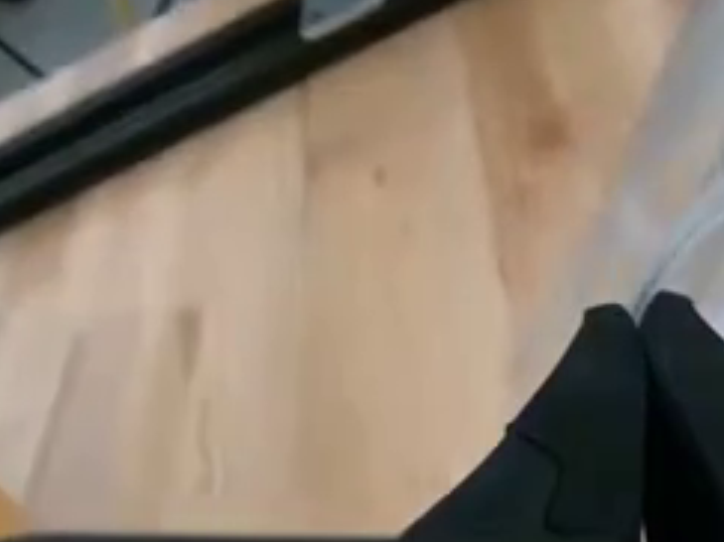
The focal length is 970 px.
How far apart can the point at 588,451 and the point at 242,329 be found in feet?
1.195

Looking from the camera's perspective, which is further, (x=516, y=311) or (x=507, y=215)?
(x=507, y=215)

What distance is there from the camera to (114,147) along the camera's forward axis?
57.8 centimetres

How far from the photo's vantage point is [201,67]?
0.586m

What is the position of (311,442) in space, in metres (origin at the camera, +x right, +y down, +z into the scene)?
(-0.016, 0.061, 0.362)

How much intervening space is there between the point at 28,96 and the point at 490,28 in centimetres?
39.1

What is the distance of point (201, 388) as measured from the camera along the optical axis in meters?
0.418

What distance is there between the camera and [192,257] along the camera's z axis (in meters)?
0.486

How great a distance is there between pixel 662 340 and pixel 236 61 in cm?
50.0

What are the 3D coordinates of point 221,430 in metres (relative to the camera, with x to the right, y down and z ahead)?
(-0.051, 0.060, 0.394)

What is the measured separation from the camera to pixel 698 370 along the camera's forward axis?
0.266ft

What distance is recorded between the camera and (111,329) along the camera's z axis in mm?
483

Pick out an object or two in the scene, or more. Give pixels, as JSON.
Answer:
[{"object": "clear bag", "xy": [671, 281]}]

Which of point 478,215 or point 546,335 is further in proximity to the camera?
point 478,215

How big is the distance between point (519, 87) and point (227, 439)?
0.192 m

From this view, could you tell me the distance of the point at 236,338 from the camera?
42.5 cm

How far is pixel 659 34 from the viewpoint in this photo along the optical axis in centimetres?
39.7

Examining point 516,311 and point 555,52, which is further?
point 555,52
